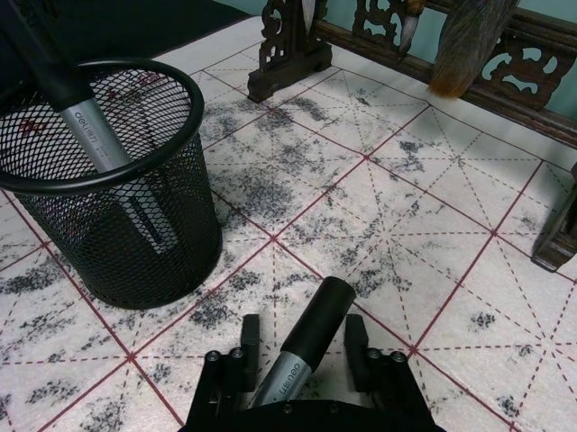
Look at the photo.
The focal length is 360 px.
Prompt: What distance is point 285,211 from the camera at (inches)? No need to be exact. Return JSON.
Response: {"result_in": 9}

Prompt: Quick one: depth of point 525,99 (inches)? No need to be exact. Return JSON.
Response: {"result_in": 8}

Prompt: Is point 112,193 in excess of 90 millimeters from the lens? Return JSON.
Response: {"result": true}

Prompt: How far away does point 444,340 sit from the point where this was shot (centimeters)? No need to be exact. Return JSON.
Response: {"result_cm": 18}

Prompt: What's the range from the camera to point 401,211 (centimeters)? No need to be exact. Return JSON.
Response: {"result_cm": 24}

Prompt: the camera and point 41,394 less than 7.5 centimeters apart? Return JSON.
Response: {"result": false}

